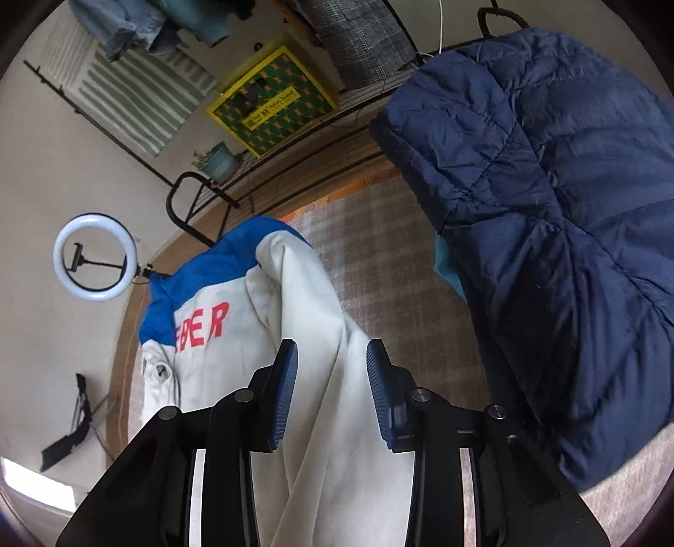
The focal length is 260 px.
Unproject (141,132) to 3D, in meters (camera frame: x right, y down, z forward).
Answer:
(-0.721, -0.560, 0.656)

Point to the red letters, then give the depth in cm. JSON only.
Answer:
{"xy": [219, 319], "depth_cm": 27.5}

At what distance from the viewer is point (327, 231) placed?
0.839 ft

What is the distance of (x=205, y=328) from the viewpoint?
28.2 cm

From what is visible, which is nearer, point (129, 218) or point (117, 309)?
point (129, 218)

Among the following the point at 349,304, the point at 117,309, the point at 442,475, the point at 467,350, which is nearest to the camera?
the point at 442,475

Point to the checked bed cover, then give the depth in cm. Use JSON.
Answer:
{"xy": [379, 252], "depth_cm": 21.0}

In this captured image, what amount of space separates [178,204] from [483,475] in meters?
1.965

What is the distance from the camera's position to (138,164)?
1194mm

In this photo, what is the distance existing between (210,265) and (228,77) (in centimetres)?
62.9

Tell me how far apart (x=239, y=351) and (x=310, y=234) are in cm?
13.9

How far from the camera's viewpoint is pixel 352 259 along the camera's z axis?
8.76 inches

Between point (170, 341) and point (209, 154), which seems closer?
point (170, 341)

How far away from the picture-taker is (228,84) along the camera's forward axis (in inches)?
21.37

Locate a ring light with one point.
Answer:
[96,256]

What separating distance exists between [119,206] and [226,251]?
2.007 m

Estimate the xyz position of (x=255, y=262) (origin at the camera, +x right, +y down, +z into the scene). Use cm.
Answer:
(-8.1, -2.0, 26.6)

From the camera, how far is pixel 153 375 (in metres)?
0.274

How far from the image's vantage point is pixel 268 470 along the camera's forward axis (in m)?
0.167

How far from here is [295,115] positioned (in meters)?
0.651

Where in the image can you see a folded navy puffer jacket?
(548, 211)
